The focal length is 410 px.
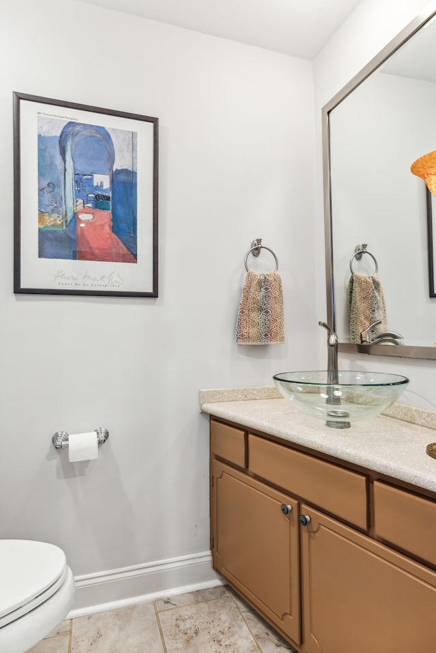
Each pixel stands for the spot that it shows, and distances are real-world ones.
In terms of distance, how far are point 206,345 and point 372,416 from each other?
0.85m

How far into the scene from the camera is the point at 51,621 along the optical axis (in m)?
1.07

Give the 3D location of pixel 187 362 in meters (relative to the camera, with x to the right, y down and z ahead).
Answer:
(-0.14, 0.17, 1.88)

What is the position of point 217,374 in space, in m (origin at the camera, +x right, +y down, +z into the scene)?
(0.00, 0.23, 1.94)

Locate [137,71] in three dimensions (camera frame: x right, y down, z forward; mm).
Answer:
(-362, -1148, 1827)

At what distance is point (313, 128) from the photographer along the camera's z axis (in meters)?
2.14

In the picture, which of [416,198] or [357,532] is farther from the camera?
[416,198]

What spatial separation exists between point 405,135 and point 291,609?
1.73 m

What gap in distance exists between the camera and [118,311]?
1.78 meters

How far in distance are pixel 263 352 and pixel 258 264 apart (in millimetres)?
434

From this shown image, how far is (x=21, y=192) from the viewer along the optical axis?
5.36ft

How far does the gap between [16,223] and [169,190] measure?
2.20 ft

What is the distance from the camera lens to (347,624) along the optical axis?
1136 mm

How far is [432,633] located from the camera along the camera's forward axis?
0.90m

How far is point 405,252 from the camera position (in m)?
1.52

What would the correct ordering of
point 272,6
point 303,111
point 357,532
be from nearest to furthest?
point 357,532
point 272,6
point 303,111

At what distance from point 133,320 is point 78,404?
0.43 metres

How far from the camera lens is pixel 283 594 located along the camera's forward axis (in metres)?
1.39

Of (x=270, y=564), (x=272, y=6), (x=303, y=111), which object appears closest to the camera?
(x=270, y=564)

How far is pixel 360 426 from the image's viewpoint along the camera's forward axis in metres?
1.41

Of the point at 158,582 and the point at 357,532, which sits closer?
the point at 357,532

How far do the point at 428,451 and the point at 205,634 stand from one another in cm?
114

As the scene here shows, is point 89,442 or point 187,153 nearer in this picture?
point 89,442
